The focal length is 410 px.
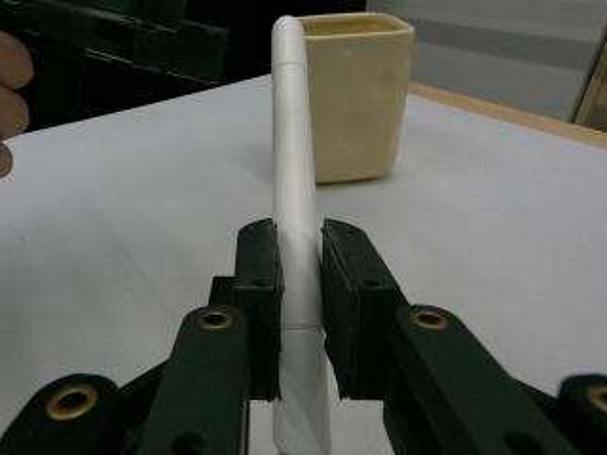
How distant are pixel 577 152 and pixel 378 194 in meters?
0.186

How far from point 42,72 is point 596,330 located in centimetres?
27.8

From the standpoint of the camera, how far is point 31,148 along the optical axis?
389 mm

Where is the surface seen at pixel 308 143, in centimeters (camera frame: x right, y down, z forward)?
(0.1, -2.2, 10.8)

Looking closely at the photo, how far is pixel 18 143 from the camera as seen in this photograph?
1.314 ft

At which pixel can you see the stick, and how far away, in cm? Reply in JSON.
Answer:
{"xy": [293, 143], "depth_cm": 10.5}

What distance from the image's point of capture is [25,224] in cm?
28.1

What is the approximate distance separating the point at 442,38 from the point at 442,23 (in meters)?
0.050

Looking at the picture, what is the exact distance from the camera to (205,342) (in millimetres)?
59

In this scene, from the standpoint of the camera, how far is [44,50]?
0.512ft

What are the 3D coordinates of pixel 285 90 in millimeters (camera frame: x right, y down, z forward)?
(-6, -40, 121)

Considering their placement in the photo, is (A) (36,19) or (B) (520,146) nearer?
(A) (36,19)

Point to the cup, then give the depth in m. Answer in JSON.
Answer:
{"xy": [355, 93], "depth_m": 0.278}

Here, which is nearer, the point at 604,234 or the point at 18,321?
the point at 18,321

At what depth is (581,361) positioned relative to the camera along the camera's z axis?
197 mm

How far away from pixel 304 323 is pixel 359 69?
0.225m

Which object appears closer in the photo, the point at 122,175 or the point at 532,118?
the point at 122,175

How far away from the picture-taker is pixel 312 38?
255mm

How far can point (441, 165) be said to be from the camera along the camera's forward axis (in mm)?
352
